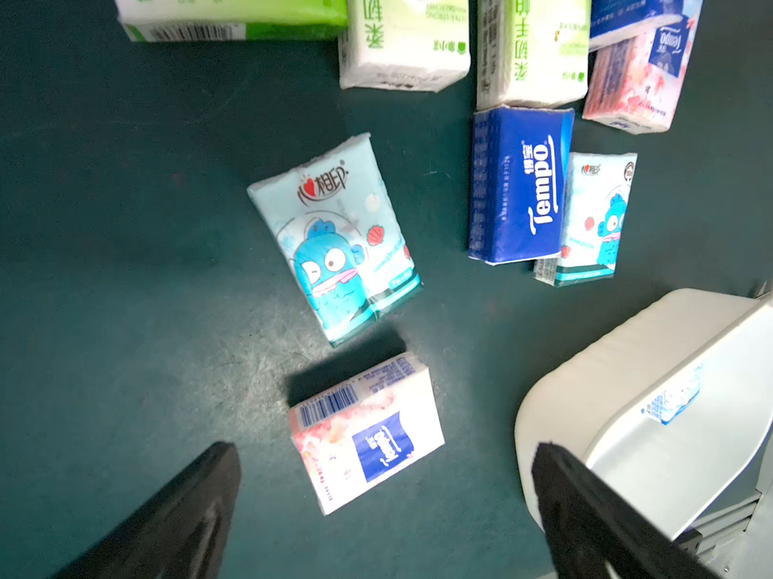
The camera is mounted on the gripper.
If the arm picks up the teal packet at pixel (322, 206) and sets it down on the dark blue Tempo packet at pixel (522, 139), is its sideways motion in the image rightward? Yes
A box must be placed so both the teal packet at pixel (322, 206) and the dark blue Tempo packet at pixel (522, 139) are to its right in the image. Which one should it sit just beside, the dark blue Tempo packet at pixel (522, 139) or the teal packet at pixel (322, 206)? The teal packet
